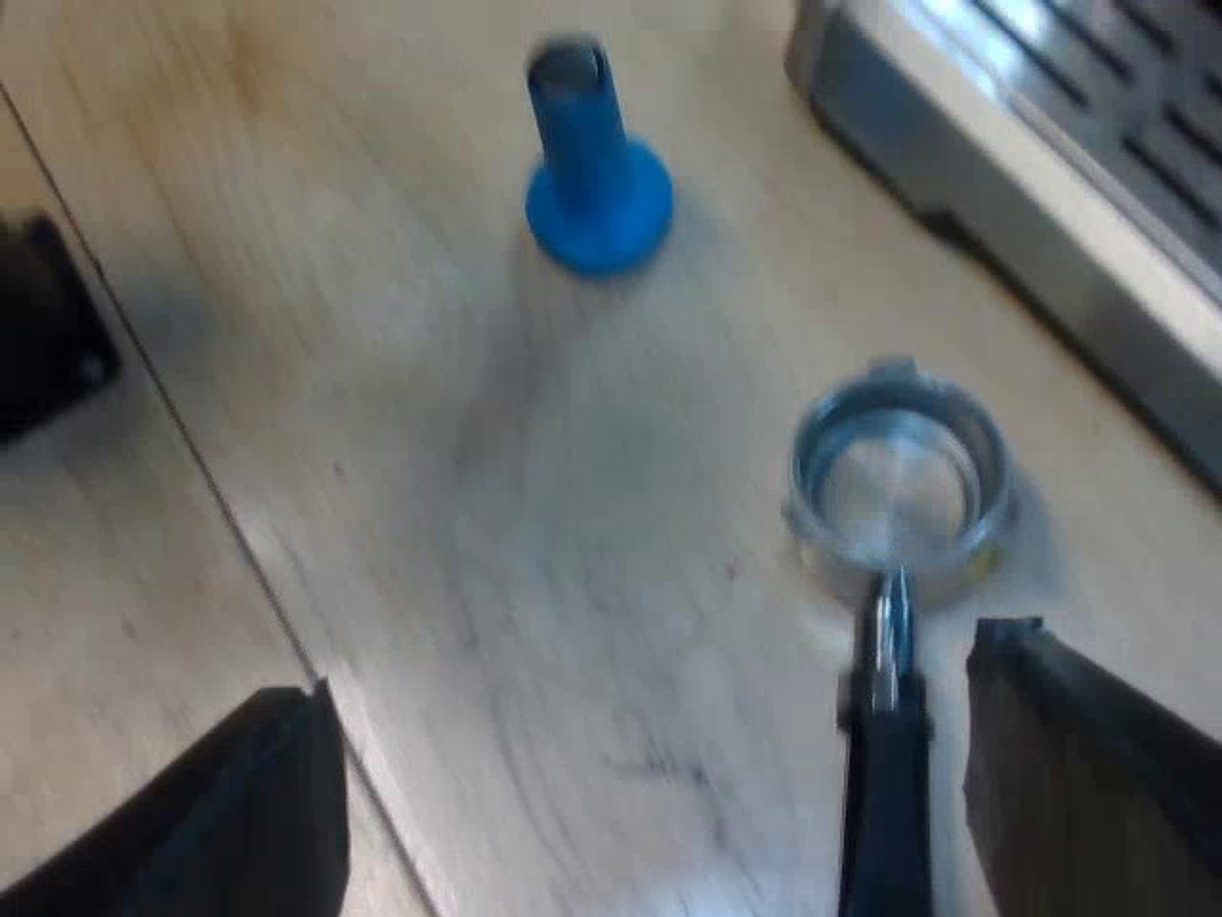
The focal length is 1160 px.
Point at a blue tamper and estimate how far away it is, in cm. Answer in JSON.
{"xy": [590, 163], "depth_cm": 36.3}
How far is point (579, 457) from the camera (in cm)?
37.4
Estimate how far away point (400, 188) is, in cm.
42.1
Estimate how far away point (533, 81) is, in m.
0.34
